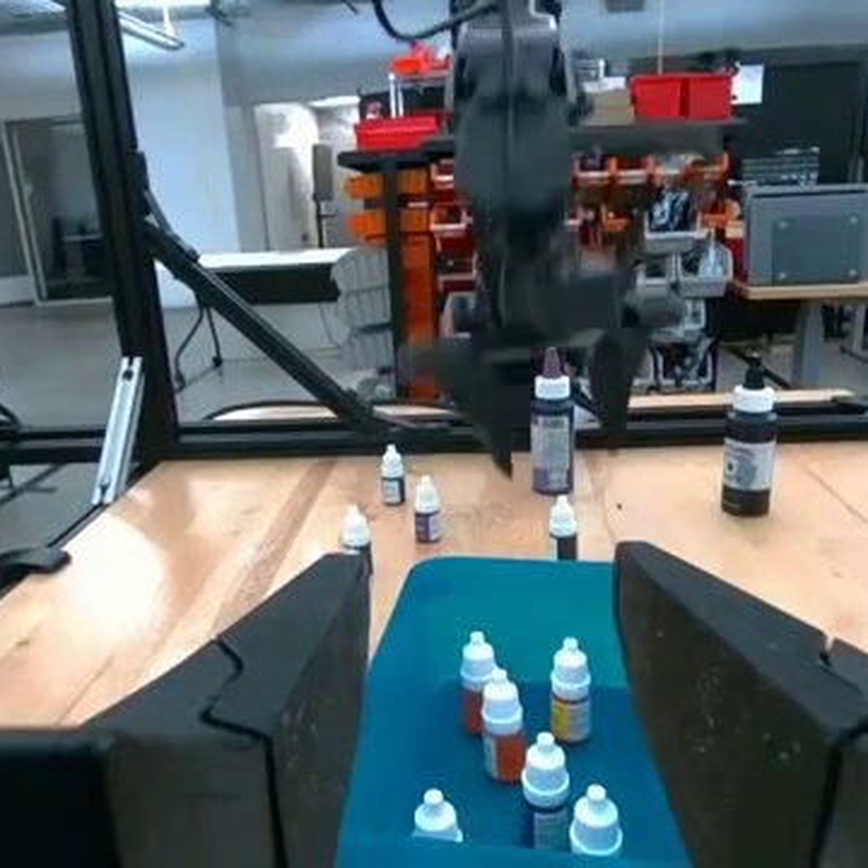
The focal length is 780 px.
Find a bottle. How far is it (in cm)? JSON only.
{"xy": [748, 420], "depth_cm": 58.6}
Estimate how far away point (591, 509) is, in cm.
64.2
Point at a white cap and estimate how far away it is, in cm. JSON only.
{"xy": [594, 830], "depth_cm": 25.9}
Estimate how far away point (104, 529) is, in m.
0.663
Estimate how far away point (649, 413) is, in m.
0.837
